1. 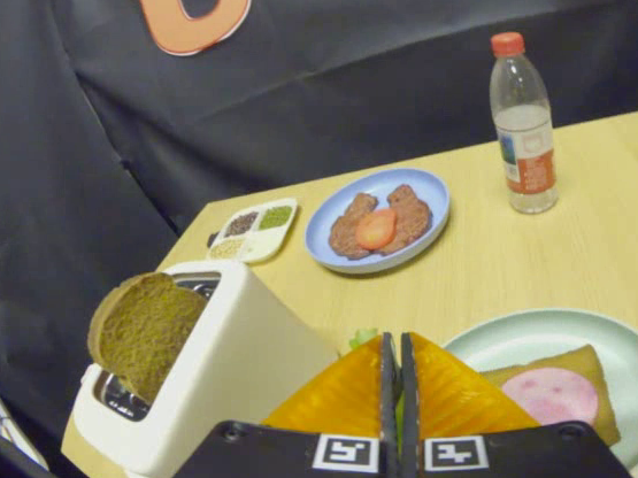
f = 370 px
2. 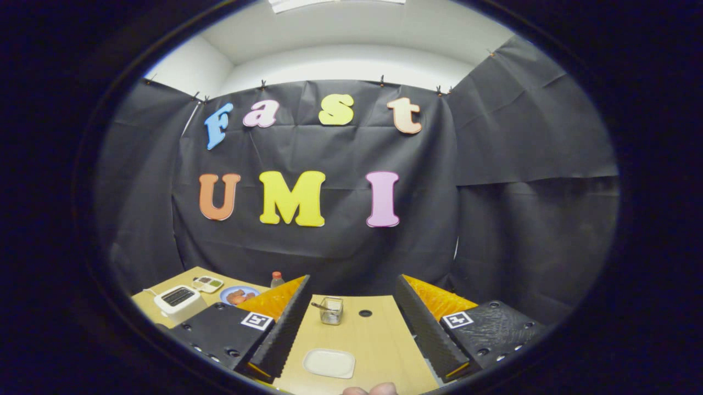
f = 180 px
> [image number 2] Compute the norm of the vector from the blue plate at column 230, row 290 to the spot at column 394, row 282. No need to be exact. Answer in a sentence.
The blue plate at column 230, row 290 and the spot at column 394, row 282 sit about 872 mm from each other.
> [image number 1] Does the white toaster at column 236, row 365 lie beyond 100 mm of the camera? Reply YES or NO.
YES
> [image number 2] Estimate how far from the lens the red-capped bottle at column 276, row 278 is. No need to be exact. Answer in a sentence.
From where the picture was taken, the red-capped bottle at column 276, row 278 is about 521 mm away.
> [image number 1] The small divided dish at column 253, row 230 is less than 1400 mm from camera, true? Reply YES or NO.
YES
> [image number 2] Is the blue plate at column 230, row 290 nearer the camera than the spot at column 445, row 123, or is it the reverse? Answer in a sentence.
Comparing the blue plate at column 230, row 290 and the spot at column 445, row 123, the smaller distance from the camera belongs to the blue plate at column 230, row 290.
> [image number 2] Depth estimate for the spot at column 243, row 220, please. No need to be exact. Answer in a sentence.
The camera sees the spot at column 243, row 220 at a depth of 837 mm.
